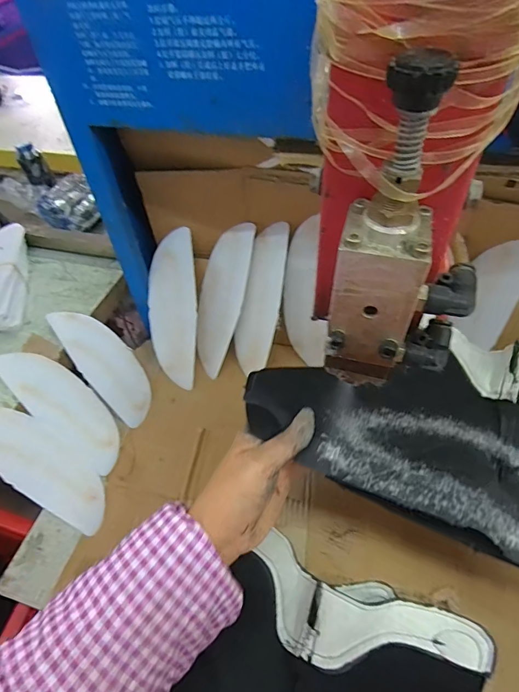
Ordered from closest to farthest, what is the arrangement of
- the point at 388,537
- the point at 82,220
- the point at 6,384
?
1. the point at 388,537
2. the point at 6,384
3. the point at 82,220

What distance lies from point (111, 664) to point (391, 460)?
0.229 meters

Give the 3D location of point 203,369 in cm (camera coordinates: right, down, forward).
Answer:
(-8.2, 3.4, 59.3)

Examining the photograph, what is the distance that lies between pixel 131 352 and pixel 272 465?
383 mm

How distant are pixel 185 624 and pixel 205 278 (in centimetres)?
41.7

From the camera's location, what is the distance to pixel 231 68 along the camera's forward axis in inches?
12.97

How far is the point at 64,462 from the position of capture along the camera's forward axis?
1.649 feet

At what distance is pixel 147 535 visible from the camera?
0.289 meters

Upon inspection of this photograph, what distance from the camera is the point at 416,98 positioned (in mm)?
120

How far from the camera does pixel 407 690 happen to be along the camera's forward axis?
30.9 cm

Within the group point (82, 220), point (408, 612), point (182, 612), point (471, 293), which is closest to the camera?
point (471, 293)

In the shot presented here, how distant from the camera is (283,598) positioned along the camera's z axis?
36.1 cm

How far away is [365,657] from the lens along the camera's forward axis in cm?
31.3

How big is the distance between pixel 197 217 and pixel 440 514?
43.4 cm

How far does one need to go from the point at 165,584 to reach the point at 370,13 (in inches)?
12.32

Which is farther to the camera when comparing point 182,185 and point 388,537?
point 182,185

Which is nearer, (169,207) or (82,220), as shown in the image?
(169,207)

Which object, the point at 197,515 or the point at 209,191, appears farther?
the point at 209,191

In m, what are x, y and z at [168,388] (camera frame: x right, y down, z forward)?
(-0.130, 0.061, 0.580)

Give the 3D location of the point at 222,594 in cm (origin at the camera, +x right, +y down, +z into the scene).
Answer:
(-2.6, 17.7, 28.7)

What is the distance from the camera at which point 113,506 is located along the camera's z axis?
0.482 meters

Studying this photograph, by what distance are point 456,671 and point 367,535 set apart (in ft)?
0.460

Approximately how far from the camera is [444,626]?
30.9 centimetres
